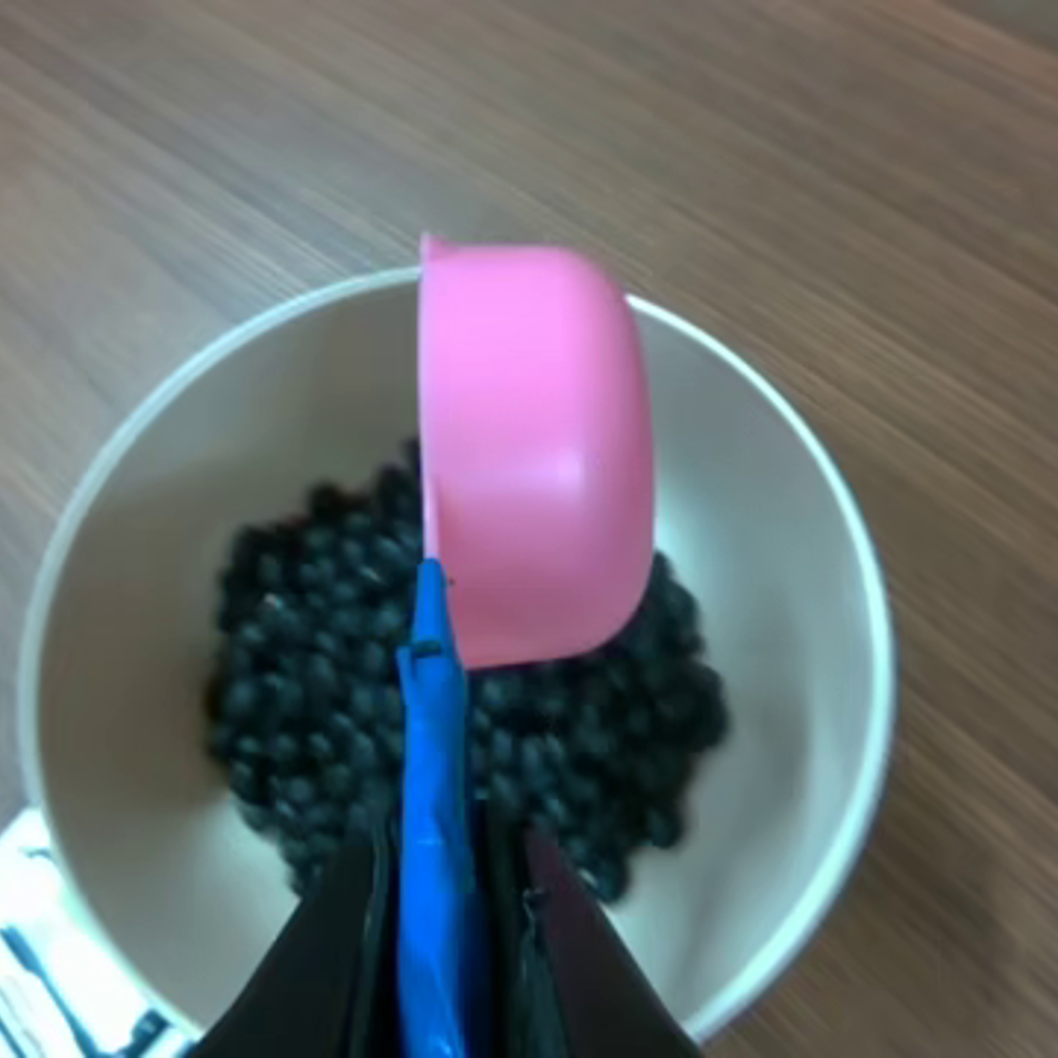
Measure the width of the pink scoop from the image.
34 mm.

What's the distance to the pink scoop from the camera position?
140 mm.

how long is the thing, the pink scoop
65 mm.

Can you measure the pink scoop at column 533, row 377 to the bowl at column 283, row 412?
110 mm.

